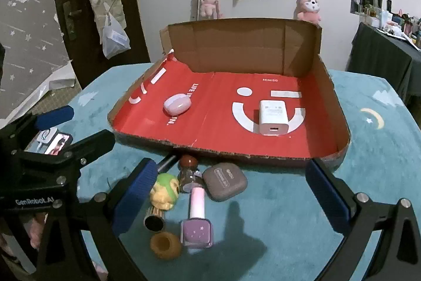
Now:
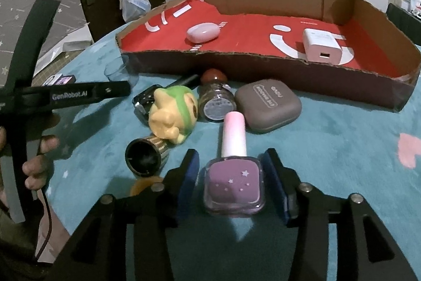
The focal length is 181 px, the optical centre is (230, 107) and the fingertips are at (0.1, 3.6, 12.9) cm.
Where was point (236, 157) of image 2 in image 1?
[198, 218]
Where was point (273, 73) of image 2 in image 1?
[228, 158]
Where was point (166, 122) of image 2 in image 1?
[162, 202]
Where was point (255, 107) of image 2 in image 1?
[215, 187]
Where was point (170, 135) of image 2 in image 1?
[165, 207]
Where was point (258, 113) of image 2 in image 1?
[217, 191]
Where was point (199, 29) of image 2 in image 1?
[174, 104]
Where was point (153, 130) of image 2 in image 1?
[153, 204]
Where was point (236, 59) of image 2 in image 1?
[202, 152]
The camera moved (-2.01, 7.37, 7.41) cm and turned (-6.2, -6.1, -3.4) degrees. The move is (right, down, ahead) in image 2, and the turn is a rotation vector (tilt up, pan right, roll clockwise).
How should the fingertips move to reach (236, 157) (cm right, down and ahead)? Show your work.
Same point in image 1: (198, 218)
Lens distortion: too large to triangulate
Estimated depth ≈ 10.7 cm
Right of the camera = (x − centre x) × depth / focal length = (236 − 230) × 10.7 / 181 = 0.4 cm
Down from the camera = (y − centre y) × depth / focal length = (157 − 107) × 10.7 / 181 = 3.0 cm
Offset = (right, down, depth) − fingertips = (0.4, 3.0, 10.7) − (0.1, 3.6, 12.9) = (0.3, -0.6, -2.2) cm
Between the fingers? maybe
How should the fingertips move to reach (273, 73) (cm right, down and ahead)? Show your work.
Same point in image 1: (228, 158)
Lens distortion: small
With the camera's turn undone = (228, 158) rotated by (6.2, 6.1, 3.4) degrees = (245, 138)
Parallax in y = 138 − 73 = 65 px
Pixels from centre = 138 − 107 = 31 px
Depth = (focal length × move down − pixels from centre × move ahead) / parallax = (181 × 7.37 − 31 × 7.41) / 65 = (1333.97 − 229.71) / 65 = 1104.26 / 65 = 17.0 cm
Right of the camera ≈ 4.1 cm
Down from the camera ≈ -3.3 cm
Offset = (right, down, depth) − fingertips = (4.1, -3.3, 17.0) − (0.1, 3.6, 12.9) = (4.0, -6.9, 4.1) cm
Between the fingers? no
